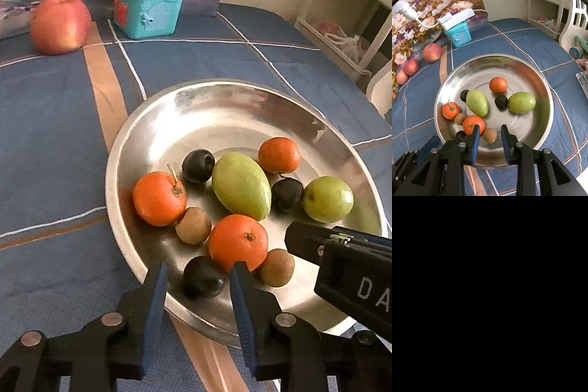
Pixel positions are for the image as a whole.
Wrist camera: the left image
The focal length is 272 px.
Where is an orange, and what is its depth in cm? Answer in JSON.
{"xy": [237, 242], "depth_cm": 16.4}
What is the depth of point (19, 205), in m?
0.171
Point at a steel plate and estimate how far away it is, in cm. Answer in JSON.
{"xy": [147, 115], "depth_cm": 20.2}
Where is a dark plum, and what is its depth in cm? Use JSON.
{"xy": [203, 282], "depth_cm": 15.5}
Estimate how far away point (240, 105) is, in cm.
25.7
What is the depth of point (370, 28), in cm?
59.7
